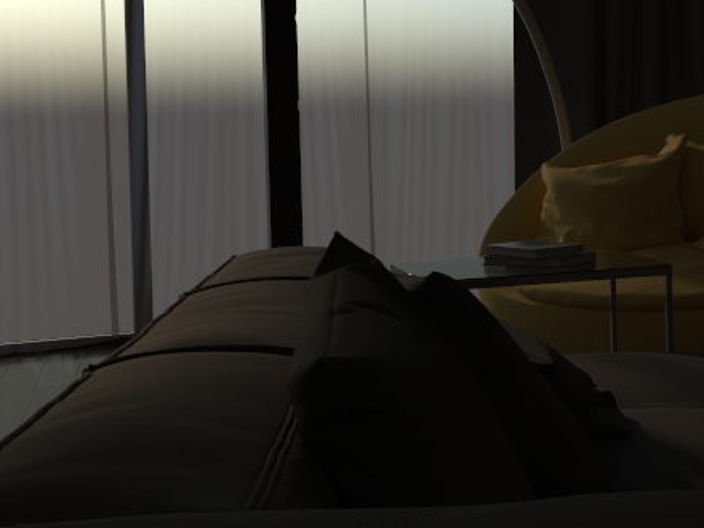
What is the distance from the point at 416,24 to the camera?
6528 millimetres

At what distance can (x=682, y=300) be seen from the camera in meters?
4.19

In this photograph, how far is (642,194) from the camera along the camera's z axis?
4755 millimetres

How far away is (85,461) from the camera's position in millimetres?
1166

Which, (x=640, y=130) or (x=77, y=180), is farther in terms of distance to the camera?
(x=77, y=180)

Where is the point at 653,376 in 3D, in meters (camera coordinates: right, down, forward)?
(0.55, 0.22, 2.60)

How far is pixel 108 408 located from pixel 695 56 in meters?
5.47

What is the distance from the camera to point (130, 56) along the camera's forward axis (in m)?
6.27

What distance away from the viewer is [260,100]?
6.37 meters

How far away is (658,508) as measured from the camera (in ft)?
2.83

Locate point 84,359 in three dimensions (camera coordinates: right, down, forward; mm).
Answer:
(-1026, 362, 6063)

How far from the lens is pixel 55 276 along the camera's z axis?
247 inches

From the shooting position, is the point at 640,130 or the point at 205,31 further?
the point at 205,31

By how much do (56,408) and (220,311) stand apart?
0.57 metres

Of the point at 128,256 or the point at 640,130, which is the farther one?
the point at 128,256

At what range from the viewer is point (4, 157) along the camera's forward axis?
20.3 feet

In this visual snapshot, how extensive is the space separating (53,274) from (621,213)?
2594 mm

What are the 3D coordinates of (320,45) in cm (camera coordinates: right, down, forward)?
(-14, -96, 637)

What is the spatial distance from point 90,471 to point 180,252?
529 cm

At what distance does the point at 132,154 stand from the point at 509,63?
170cm

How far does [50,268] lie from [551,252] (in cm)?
331
